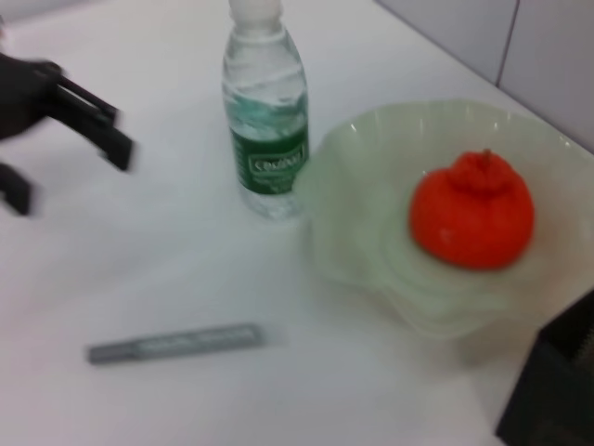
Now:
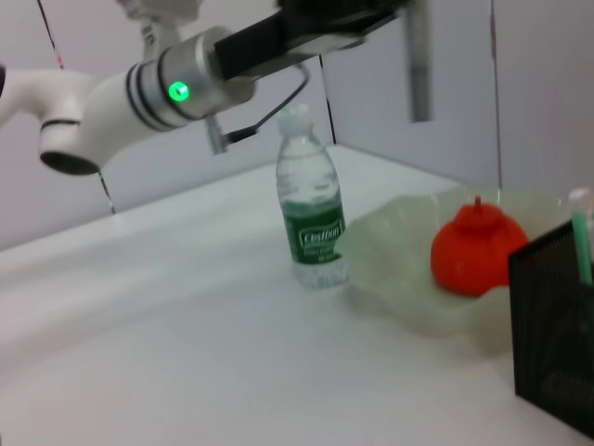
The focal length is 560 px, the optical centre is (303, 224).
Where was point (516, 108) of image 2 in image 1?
out of view
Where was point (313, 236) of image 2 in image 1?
[266, 164]
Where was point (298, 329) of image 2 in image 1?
[239, 284]
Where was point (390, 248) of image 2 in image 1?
[361, 176]
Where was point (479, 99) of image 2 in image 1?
out of view
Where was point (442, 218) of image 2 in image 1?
[430, 139]
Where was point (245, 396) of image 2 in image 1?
[169, 388]
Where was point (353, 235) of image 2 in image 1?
[318, 167]
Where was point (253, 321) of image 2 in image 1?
[184, 262]
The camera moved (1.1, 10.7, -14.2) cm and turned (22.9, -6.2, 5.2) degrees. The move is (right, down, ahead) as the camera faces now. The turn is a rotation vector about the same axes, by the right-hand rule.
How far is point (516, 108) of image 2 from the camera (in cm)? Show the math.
Match in image 1: out of view, so can't triangulate
Estimated depth ≈ 61.9 cm
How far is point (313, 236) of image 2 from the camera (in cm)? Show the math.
Match in image 1: (266, 164)
Lens distortion: small
With the camera's turn undone = (266, 164) rotated by (-22.9, 6.2, -5.2) degrees = (332, 394)
Parallax in y = 394 − 236 = 158 px
Pixels from centre = 394 − 224 = 170 px
Depth = (focal length × move down − pixels from centre × move ahead) ÷ parallax = (560 × 10.7 − 170 × (-14.2)) ÷ 158 = (5992 − (-2414)) ÷ 158 = 8406 ÷ 158 = 53.2 cm
